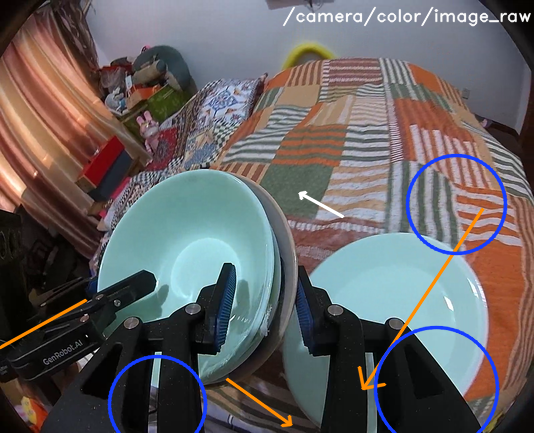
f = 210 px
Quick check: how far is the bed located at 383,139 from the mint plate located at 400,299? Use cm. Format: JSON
{"estimate_cm": 25}
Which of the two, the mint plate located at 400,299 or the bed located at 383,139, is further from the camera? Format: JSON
{"estimate": "bed"}
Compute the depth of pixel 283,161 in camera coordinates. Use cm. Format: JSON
{"estimate_cm": 33}
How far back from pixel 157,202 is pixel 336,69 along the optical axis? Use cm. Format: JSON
{"estimate_cm": 36}
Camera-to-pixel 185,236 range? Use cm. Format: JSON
{"estimate_cm": 16}
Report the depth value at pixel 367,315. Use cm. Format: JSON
{"estimate_cm": 15}
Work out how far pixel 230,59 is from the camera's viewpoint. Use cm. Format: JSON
{"estimate_cm": 113}
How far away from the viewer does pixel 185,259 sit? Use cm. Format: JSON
{"estimate_cm": 16}
